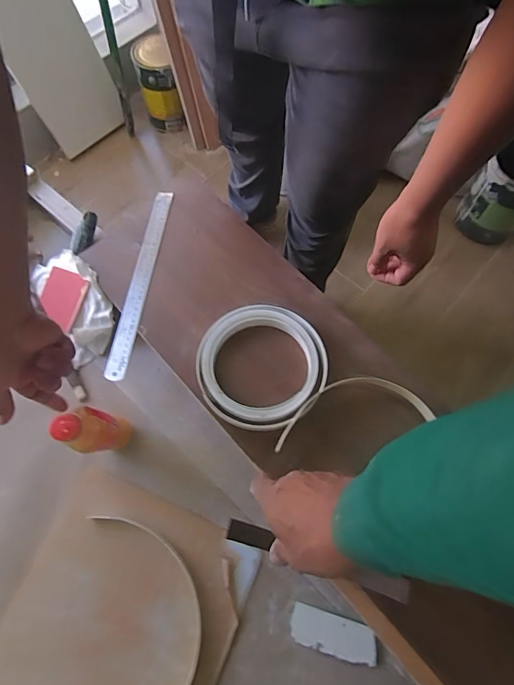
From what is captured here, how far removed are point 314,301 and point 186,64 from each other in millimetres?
859

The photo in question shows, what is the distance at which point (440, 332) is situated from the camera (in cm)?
102.8

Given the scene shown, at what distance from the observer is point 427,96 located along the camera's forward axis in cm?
45.9

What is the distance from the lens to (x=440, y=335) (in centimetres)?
102.4

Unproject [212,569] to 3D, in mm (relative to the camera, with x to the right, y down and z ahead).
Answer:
(-57, 291, 515)

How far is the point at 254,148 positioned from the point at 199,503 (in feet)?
2.31

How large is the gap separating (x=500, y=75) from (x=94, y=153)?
1.24 meters

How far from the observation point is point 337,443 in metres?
0.52

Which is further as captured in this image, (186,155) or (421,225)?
(186,155)

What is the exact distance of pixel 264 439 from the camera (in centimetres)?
52.5

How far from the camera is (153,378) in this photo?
63.0cm

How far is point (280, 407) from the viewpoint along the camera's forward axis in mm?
528

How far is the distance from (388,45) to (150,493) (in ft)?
1.96

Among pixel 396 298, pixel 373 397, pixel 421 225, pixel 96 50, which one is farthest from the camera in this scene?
pixel 96 50

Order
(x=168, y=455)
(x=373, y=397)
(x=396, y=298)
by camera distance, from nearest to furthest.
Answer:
(x=373, y=397), (x=168, y=455), (x=396, y=298)

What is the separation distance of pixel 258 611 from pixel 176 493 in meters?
0.18

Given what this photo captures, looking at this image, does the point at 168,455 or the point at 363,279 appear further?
the point at 363,279

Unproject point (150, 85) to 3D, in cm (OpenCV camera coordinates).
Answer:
(-31.2, -75.1, 117.2)

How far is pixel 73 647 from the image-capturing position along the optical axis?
1.615ft

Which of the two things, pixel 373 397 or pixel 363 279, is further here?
pixel 363 279

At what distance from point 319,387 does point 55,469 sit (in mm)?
390

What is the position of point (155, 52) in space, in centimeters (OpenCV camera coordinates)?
(-29.8, -85.7, 118.6)

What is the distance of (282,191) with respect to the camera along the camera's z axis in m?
1.08
